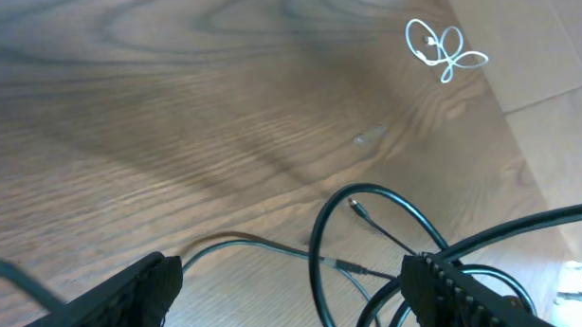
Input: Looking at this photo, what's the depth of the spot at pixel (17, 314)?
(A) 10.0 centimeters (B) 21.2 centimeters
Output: (B)
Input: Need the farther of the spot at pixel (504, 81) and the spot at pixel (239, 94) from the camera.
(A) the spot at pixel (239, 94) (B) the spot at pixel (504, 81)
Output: (B)
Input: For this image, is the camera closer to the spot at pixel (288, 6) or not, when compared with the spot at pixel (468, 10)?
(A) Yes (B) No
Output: (A)
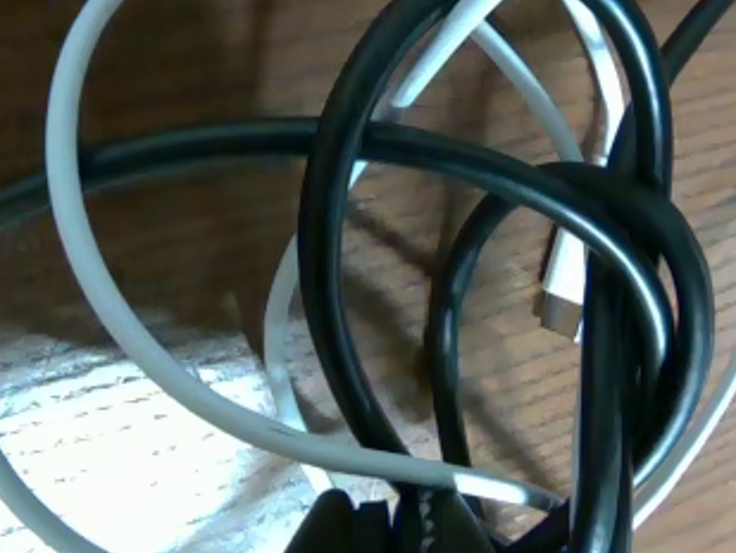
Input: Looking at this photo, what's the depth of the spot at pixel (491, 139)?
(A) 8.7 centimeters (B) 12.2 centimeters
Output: (B)
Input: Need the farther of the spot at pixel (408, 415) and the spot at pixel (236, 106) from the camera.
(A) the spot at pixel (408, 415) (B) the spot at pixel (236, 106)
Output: (A)
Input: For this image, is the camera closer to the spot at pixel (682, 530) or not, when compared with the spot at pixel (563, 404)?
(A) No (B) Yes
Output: (A)
